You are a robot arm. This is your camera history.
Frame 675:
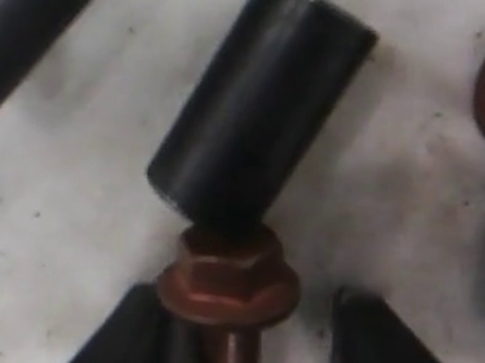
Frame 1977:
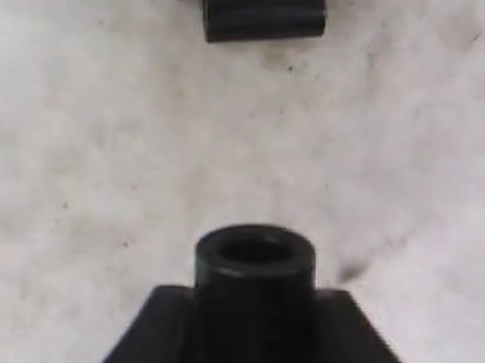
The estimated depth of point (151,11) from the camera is 0.271 m.
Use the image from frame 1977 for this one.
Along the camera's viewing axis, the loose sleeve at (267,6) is 0.259 m out.
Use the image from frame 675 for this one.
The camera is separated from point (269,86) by 0.095 m.
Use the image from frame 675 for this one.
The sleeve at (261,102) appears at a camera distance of 0.096 m.
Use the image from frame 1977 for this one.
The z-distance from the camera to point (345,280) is 0.279 m.
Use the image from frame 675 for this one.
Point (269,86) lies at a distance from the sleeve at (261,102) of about 0.002 m.
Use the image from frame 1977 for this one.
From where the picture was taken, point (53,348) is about 0.279 m away.
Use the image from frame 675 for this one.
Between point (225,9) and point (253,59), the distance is 0.016 m.
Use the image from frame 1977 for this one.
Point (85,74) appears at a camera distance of 0.272 m.
